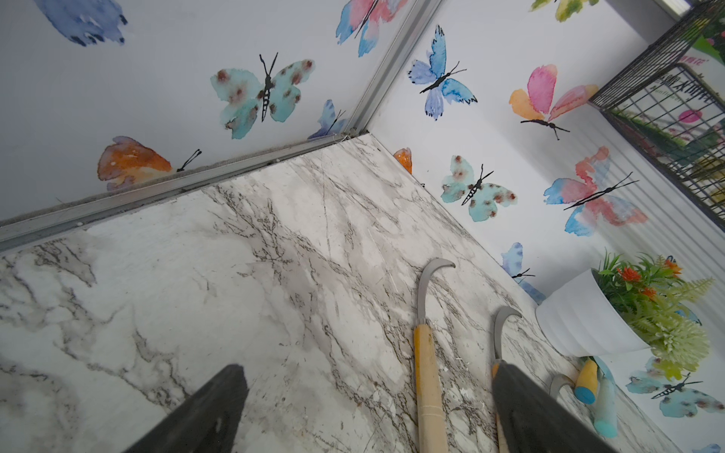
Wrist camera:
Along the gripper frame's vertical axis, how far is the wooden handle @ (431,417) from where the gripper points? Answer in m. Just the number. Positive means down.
+0.149
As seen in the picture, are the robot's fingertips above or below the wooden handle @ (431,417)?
above
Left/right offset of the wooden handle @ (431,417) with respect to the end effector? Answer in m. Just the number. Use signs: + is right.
+0.057
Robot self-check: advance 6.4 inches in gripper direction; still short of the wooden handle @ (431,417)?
nope
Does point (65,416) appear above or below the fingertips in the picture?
below
